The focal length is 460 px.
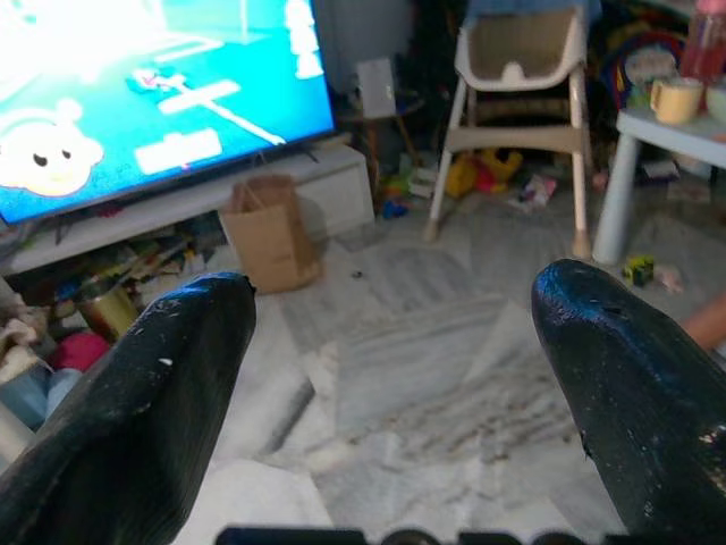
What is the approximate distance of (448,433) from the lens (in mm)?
1029

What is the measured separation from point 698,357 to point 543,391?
1.119m

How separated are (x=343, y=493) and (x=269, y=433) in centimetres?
24.6

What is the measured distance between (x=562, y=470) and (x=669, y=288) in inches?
27.32

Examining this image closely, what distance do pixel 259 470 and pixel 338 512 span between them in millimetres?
211

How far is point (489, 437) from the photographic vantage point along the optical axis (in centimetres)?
100.5

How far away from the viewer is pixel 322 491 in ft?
3.159

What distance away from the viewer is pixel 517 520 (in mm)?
861

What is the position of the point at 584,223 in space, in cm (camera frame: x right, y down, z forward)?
(70.5, -15.6, 148.5)

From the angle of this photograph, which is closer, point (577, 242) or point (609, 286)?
point (609, 286)

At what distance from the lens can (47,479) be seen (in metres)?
0.073

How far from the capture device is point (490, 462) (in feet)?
3.145

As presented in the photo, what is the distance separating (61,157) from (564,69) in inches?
62.39

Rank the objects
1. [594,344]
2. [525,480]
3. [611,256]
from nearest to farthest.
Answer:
[594,344] < [525,480] < [611,256]

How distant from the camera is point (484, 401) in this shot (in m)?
1.085

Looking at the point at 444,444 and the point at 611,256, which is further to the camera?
the point at 611,256

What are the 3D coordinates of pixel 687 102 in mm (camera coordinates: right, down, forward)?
(755, -395, 1079)

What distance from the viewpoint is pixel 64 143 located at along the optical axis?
4.731 ft

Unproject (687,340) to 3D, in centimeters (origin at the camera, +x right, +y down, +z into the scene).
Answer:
(4.8, 1.0, 6.9)

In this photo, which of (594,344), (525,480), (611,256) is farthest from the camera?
(611,256)

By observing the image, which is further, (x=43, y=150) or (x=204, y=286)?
(x=43, y=150)

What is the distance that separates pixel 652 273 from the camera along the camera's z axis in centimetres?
134.0

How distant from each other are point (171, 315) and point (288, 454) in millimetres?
1060
